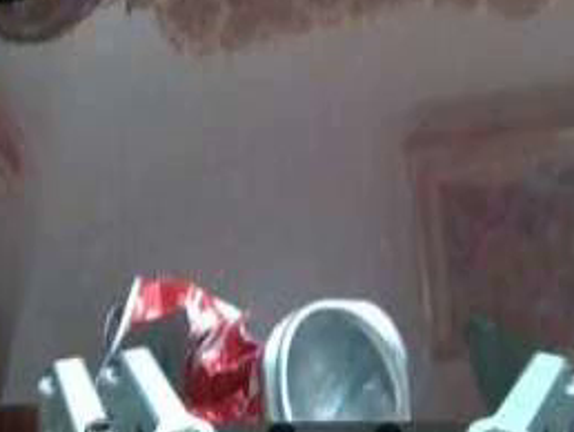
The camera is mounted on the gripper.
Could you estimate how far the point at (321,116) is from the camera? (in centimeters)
Around 51.0 cm.
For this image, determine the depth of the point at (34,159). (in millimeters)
It's roughly 562 mm from the lens.
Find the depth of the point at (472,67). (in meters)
It's roughly 0.521 m from the lens.
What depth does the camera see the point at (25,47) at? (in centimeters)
Roughly 78.1 cm from the viewpoint.
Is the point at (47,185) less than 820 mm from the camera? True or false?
True.
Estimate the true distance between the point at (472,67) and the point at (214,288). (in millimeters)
Roughly 243 mm in a straight line.
